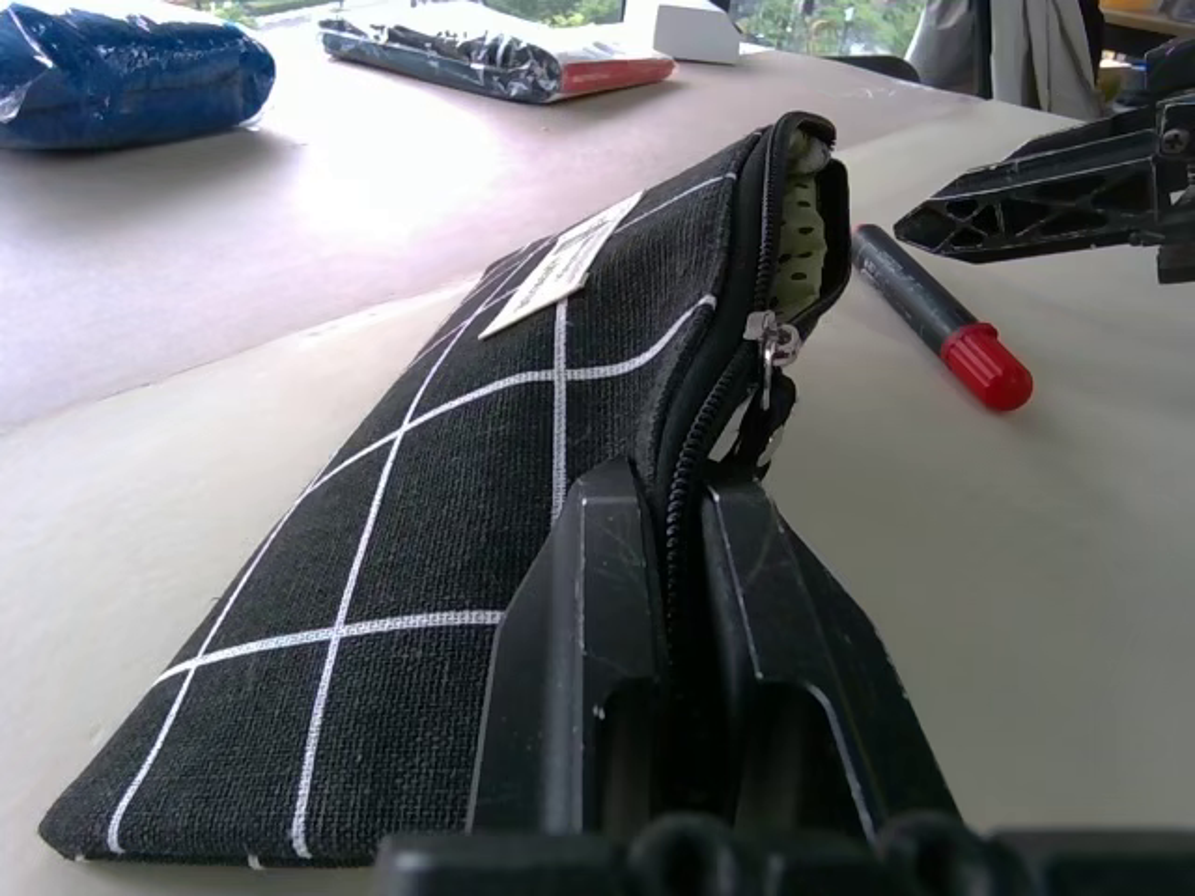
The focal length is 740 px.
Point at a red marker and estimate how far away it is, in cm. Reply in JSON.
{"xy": [968, 346], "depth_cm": 24.7}
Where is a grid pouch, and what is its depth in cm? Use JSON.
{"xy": [305, 732], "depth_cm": 10.5}
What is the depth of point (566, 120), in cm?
44.4
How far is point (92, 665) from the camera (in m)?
0.133
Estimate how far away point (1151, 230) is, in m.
0.207
